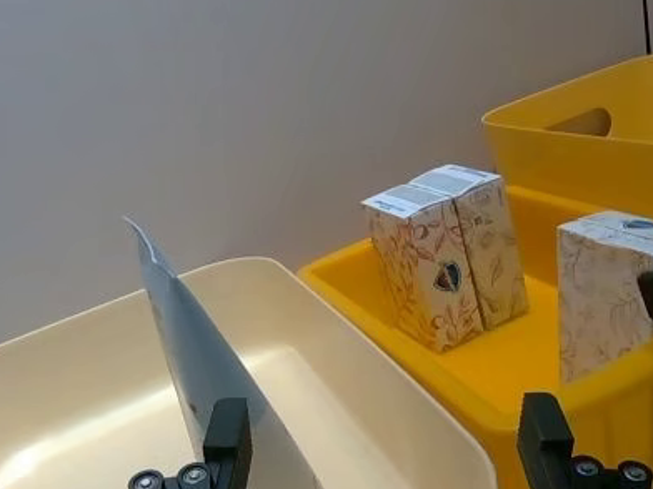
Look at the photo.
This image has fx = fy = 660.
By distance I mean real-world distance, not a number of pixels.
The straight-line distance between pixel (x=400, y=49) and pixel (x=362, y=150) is 3.1 inches.
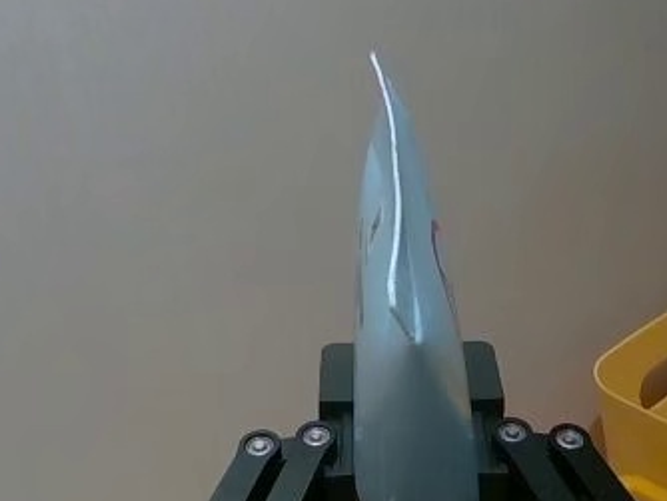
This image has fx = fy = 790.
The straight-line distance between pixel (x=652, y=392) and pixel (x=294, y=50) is 13.7 inches.
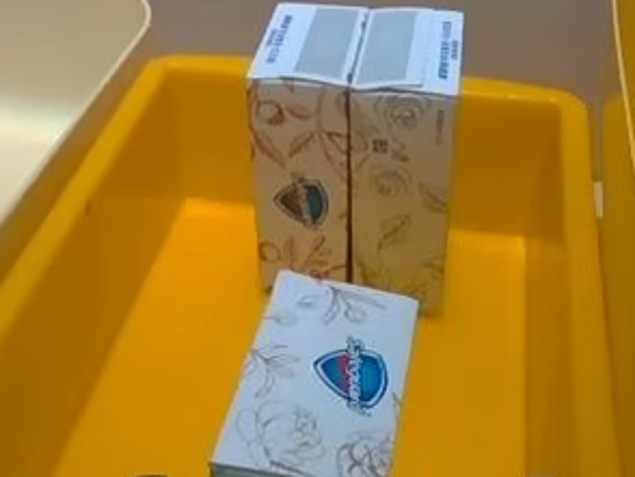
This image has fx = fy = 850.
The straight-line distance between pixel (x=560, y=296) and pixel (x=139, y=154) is 6.6 inches.
